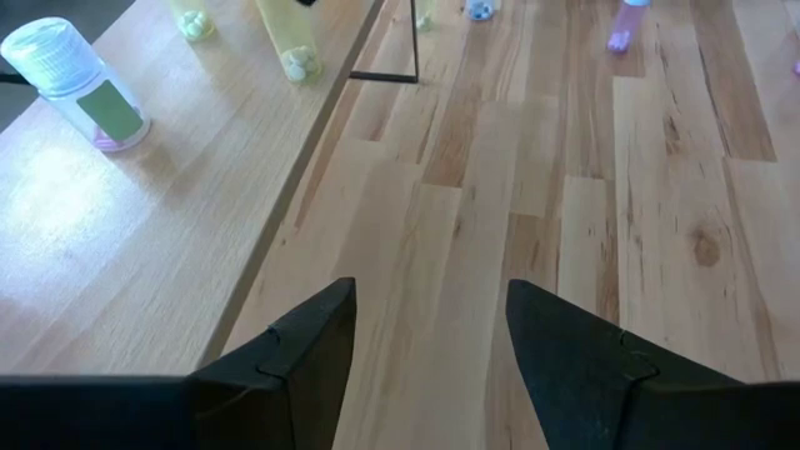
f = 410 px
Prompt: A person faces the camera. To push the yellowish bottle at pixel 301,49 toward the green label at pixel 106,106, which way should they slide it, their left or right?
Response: right

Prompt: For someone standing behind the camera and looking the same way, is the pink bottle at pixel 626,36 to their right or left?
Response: right

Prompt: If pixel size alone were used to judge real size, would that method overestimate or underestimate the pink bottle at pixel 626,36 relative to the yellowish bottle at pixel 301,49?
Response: underestimate

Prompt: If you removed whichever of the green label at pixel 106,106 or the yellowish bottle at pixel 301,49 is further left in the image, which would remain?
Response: the yellowish bottle

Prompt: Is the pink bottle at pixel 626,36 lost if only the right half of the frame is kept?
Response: no

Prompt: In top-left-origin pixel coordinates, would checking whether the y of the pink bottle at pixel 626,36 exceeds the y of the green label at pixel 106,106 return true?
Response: no

